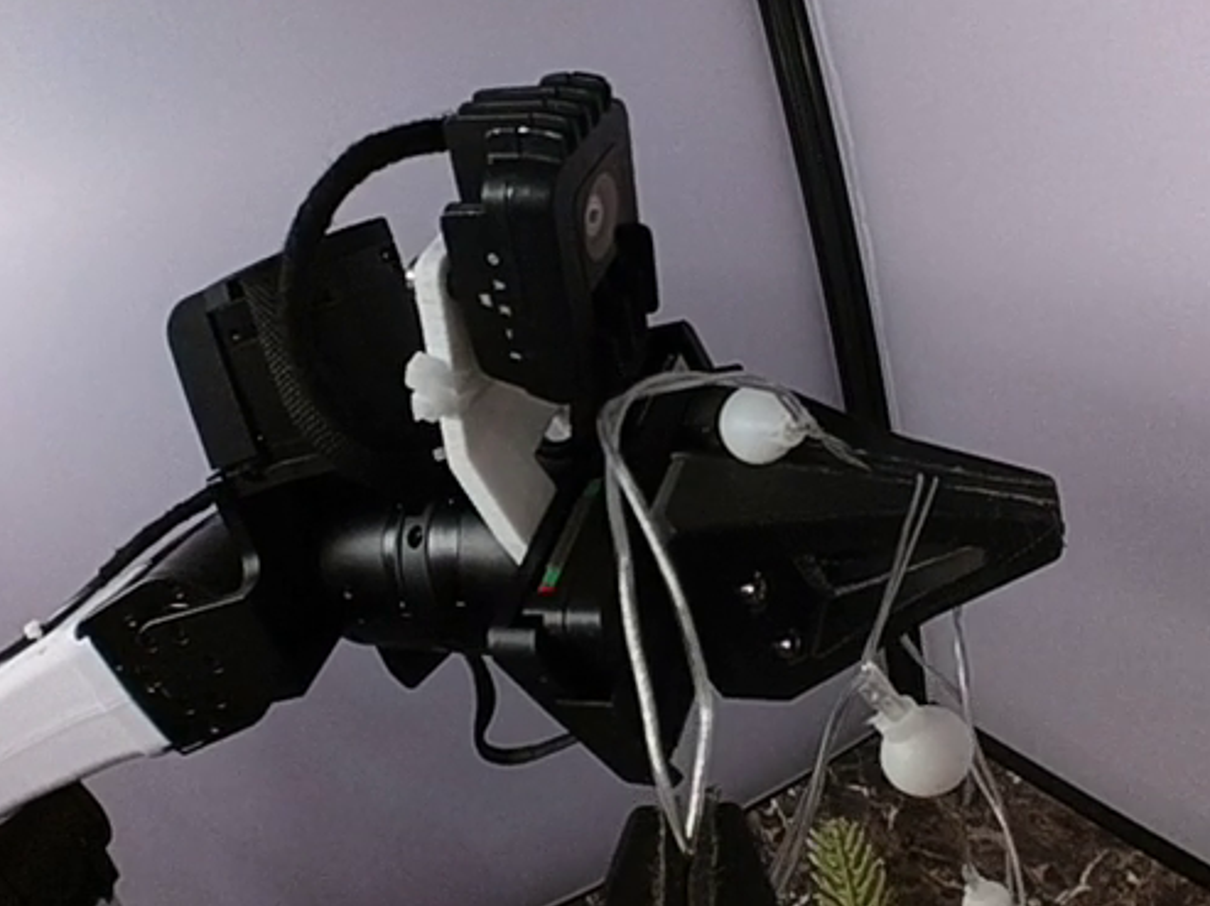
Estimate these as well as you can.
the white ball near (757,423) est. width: 0.6 inches.
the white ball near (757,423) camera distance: 6.5 inches.
